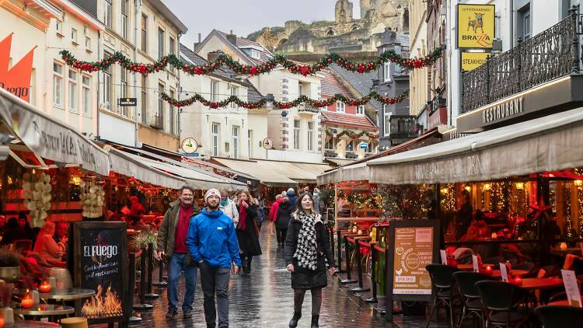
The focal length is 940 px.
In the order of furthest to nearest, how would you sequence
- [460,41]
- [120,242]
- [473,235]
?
[460,41] > [473,235] > [120,242]

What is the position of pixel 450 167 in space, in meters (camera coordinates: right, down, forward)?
(1.59, 0.03, 9.38)

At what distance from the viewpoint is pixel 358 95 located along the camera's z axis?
78.7 meters

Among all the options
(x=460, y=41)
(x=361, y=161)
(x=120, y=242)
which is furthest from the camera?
(x=361, y=161)

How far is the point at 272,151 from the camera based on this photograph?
61.9 m

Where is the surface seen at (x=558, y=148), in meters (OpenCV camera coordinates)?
(1.87, -0.11, 6.58)

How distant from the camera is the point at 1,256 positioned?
8898mm

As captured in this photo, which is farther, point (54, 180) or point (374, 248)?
point (374, 248)

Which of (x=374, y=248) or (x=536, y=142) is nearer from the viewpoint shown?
(x=536, y=142)

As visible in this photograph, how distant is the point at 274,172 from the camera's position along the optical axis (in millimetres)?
57188

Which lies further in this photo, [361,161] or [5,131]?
[361,161]

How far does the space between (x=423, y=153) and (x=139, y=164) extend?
4.84 metres

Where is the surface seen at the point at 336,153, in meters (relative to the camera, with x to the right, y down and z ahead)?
(3.41, -0.80, 71.56)

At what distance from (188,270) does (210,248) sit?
6.71 feet

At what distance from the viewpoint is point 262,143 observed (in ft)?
196

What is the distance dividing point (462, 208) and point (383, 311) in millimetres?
6522

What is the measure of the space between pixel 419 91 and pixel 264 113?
2150 cm

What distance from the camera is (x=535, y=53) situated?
16.8 metres

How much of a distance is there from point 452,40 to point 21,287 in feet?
60.8

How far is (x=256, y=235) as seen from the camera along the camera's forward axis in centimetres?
2111

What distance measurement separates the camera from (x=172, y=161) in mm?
28703

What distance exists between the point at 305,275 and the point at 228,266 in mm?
1083

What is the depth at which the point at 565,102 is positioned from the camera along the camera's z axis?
1538 cm
